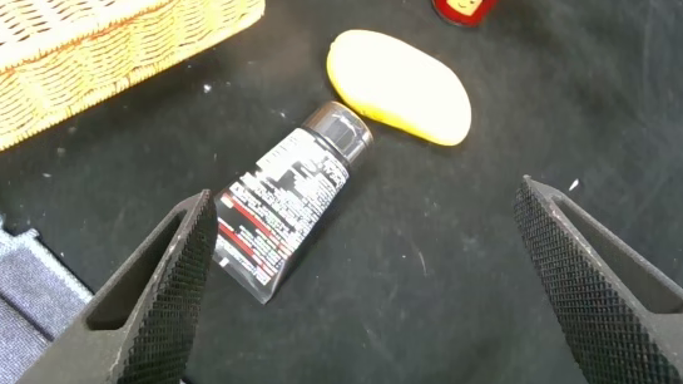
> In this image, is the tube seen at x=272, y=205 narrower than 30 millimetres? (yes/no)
No.
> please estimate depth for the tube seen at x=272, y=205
26 centimetres.
